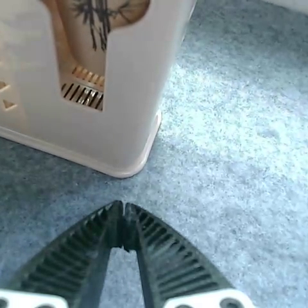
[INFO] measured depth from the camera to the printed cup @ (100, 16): 10cm
